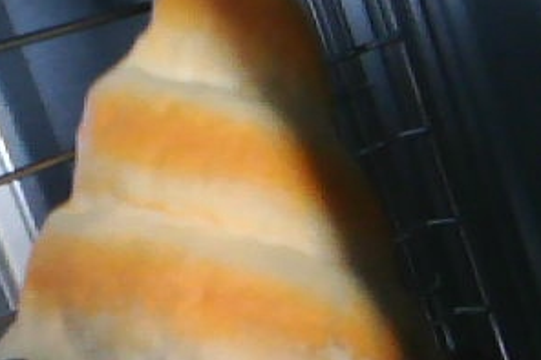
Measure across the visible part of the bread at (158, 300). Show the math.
Physical size ≈ 4.9 cm
Opposite edges: (18, 306), (398, 290)
Size in pixels = √((398 - 18)² + (306 - 290)²) = 380 px
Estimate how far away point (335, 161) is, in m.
0.118
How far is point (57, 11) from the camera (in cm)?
23.8
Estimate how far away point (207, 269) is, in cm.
10.4
